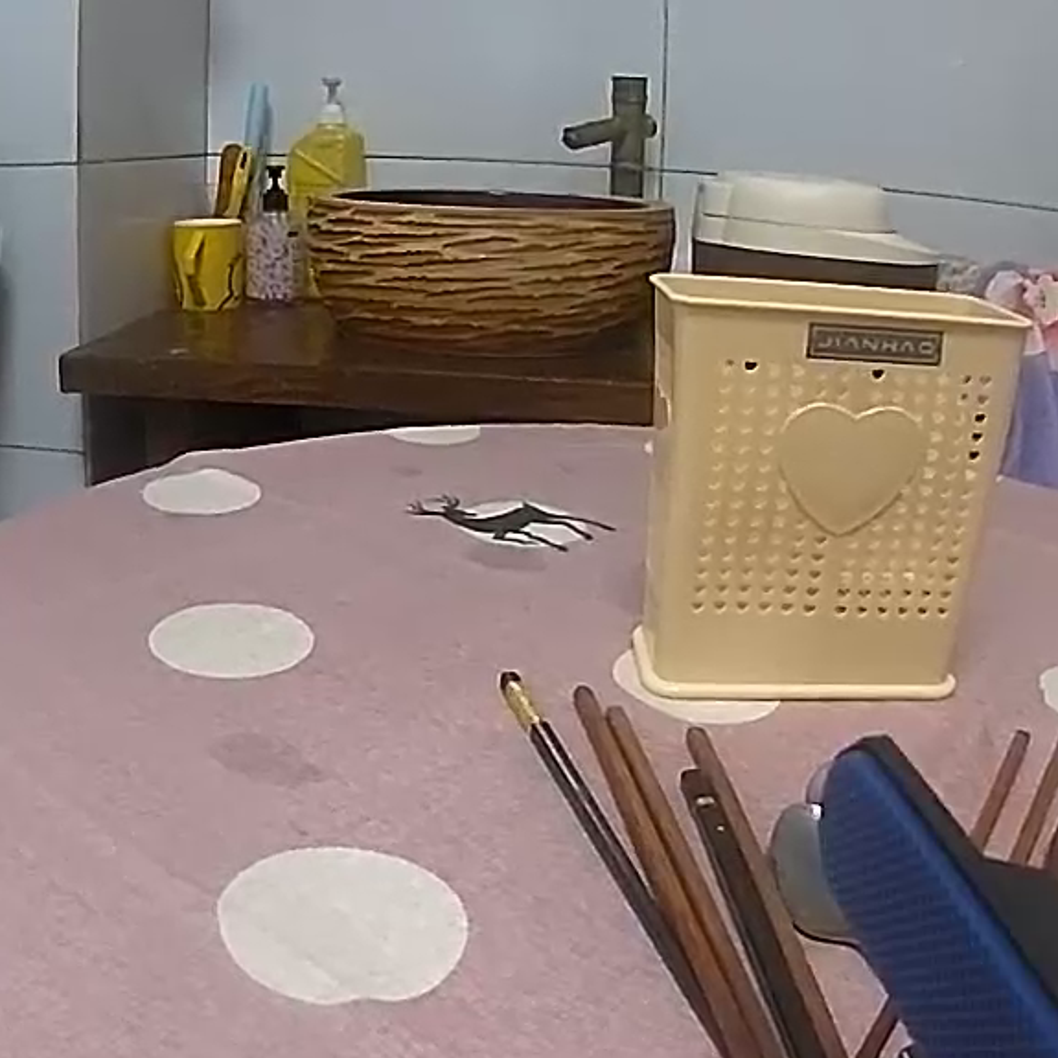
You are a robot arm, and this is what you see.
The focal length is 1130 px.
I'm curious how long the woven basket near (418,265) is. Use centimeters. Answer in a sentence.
The object referred to as the woven basket near (418,265) is roughly 33.9 centimetres long.
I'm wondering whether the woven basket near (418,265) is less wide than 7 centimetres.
No.
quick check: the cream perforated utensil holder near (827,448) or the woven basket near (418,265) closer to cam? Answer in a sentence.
Between the cream perforated utensil holder near (827,448) and the woven basket near (418,265), the one more in the foreground is the cream perforated utensil holder.
